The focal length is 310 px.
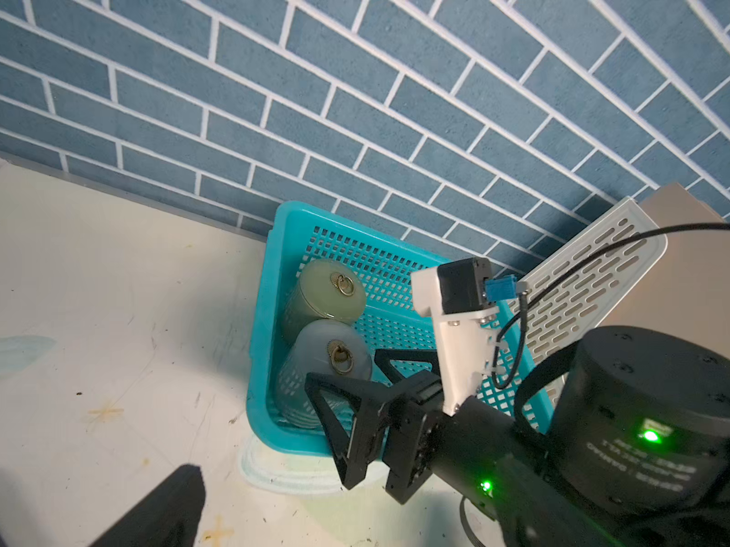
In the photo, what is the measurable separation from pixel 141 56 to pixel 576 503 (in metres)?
0.476

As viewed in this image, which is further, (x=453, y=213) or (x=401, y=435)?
(x=453, y=213)

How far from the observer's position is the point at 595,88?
37.9 cm

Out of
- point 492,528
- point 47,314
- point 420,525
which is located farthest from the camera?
point 492,528

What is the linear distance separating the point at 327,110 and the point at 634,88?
0.353 m

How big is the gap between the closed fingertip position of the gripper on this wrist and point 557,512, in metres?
0.054

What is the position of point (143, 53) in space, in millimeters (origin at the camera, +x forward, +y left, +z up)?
(312, 226, 209)

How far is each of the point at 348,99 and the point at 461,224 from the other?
25.1cm

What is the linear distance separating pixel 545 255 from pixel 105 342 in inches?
25.59

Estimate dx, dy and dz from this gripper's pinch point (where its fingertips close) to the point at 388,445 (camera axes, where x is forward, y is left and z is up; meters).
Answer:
(0.083, -0.018, -0.038)

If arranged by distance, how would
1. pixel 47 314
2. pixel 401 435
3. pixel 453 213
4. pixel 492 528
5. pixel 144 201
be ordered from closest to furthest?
pixel 401 435
pixel 47 314
pixel 492 528
pixel 144 201
pixel 453 213

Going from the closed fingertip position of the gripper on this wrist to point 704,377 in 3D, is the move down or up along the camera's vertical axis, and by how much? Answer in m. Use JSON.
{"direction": "up", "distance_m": 0.020}

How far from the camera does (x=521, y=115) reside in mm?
394

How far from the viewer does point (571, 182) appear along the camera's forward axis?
46.7cm

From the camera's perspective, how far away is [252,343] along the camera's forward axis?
0.774 feet

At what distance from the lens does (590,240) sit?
45.6 centimetres

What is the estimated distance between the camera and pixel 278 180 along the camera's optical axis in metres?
0.424

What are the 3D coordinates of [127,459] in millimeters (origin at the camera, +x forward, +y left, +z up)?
(235, 198, -145)

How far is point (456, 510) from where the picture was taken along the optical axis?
1.139 feet

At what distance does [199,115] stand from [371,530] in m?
0.463

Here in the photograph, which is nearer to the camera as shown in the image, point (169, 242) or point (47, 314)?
point (47, 314)

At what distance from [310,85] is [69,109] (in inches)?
10.83

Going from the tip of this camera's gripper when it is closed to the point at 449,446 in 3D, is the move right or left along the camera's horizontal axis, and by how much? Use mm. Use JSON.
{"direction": "right", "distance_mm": 54}

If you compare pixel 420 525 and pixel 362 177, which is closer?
pixel 420 525

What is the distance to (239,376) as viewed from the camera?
31.8 centimetres

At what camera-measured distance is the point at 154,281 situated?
1.104 feet

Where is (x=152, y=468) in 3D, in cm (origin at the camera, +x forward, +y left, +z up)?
(23.8, 18.0, -15.4)
